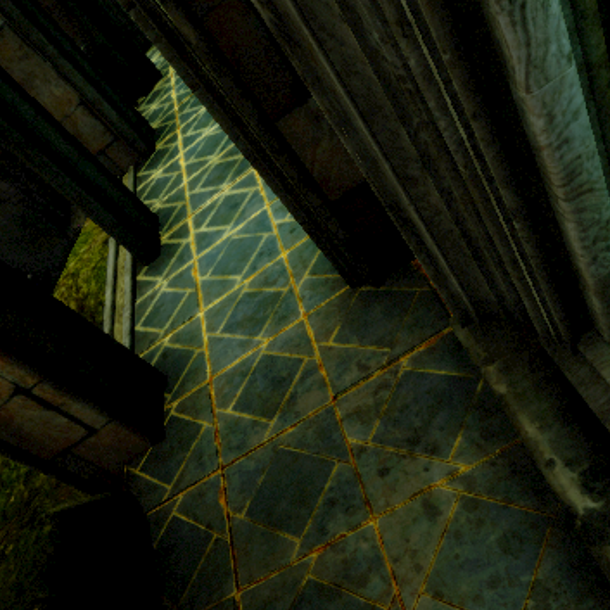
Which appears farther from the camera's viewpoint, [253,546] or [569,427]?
[253,546]

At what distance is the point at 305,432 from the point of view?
3842 mm

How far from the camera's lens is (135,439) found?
15.0ft

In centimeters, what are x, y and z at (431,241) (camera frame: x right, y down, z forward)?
(61, -29, 269)

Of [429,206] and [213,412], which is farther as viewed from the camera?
[213,412]

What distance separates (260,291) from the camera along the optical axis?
17.0 ft

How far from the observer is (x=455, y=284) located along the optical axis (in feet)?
9.58

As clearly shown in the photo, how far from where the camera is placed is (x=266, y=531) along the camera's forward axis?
3.51 metres

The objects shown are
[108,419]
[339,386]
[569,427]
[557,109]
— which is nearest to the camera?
[557,109]

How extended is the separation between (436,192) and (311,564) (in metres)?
2.22

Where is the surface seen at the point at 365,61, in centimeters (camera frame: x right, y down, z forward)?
(22, -87, 208)

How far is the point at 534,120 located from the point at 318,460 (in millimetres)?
2597

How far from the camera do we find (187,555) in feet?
12.3

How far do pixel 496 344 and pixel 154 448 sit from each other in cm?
304

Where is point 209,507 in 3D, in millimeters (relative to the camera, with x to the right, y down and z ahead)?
(-687, 1481, 3909)

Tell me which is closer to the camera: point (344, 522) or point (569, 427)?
point (569, 427)

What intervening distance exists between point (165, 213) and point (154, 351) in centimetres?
256

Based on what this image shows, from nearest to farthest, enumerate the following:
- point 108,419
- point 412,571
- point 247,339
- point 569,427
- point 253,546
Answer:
1. point 569,427
2. point 412,571
3. point 253,546
4. point 108,419
5. point 247,339

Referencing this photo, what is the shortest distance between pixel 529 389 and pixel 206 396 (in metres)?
2.80

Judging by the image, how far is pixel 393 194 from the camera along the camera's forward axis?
2.54 meters

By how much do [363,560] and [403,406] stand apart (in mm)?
977

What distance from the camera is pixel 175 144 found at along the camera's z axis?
29.1 ft

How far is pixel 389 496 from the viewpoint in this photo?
10.4ft
